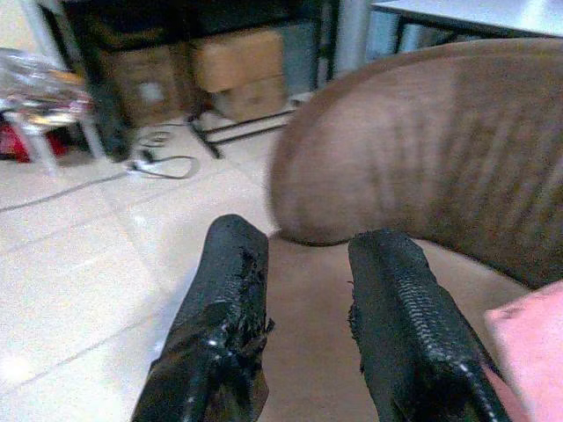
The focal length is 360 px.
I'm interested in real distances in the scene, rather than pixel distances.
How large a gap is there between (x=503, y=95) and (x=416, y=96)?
139 millimetres

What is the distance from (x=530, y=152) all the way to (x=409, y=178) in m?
0.19

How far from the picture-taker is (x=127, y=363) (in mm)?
925

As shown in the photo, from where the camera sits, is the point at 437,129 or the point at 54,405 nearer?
the point at 437,129

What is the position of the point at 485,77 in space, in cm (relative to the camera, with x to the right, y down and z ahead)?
(35.0, -22.8, 61.5)

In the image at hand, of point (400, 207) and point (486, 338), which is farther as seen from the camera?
point (400, 207)

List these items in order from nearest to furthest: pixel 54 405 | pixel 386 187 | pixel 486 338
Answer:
pixel 486 338
pixel 386 187
pixel 54 405

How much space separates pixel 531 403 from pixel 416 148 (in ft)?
1.37

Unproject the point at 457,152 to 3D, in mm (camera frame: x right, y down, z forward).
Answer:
(315, -102, 641)

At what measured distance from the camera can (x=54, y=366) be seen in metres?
0.92

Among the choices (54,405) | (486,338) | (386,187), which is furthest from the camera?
(54,405)

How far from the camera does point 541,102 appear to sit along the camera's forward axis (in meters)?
0.57

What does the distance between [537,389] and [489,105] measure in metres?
0.44

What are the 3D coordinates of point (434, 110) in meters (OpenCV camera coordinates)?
(0.272, -0.178, 0.640)

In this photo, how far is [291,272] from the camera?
65.0 cm

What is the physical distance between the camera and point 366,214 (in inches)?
27.90

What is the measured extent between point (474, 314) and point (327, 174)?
0.33 meters

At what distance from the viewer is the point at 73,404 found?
85.2 centimetres

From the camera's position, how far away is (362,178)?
66.9 cm

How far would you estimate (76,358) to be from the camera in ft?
3.08

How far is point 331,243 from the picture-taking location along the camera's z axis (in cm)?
72.0

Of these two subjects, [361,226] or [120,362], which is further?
[120,362]

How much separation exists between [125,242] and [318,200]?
890mm
